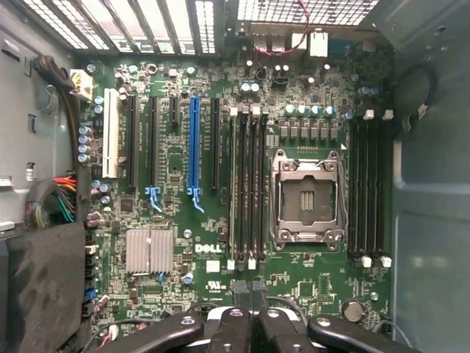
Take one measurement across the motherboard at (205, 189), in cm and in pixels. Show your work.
Real span: about 30.0 cm
Endpoints: (92, 191), (388, 187)
Span in the image = sqrt((388 - 92)^2 + (191 - 187)^2) = 296 px
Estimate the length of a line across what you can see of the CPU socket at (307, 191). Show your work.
Real span: about 8.4 cm
Endpoints: (307, 159), (307, 242)
Span in the image = 242 - 159 = 83 px
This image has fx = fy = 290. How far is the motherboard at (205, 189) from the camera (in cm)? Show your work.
Distance from the camera = focal length * real span / span in the image = 290 * 30.0 / 296 = 29.4 cm
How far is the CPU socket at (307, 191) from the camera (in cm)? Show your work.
Distance from the camera = focal length * real span / span in the image = 290 * 8.4 / 83 = 29.3 cm
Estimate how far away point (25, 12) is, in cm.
21.6
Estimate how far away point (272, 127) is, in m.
0.299
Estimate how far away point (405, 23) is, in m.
0.229
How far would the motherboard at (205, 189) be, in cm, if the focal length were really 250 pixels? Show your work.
Distance from the camera = focal length * real span / span in the image = 250 * 30.0 / 296 = 25.3 cm
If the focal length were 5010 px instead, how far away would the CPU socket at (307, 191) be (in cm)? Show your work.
Distance from the camera = focal length * real span / span in the image = 5010 * 8.4 / 83 = 507.0 cm
